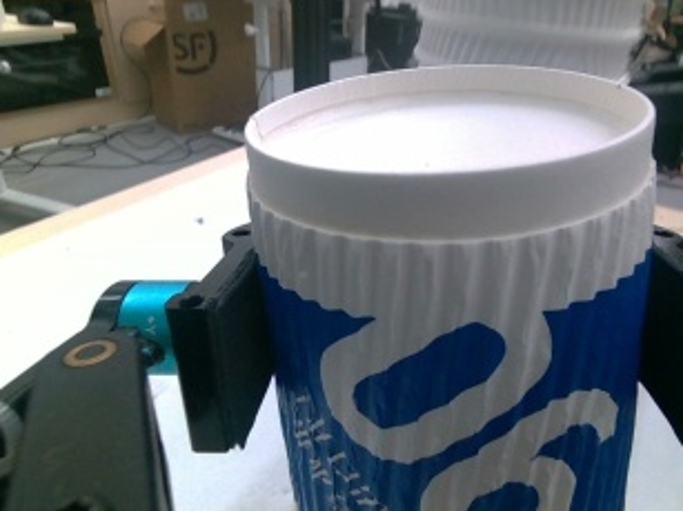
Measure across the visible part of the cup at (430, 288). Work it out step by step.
Actual size ≈ 6.0 cm
Edge pixels: (263, 288), (644, 288)
Apparent size = 644 - 263 = 381 px
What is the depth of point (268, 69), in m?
2.290
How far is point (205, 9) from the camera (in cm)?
240.6
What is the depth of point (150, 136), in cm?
251.1
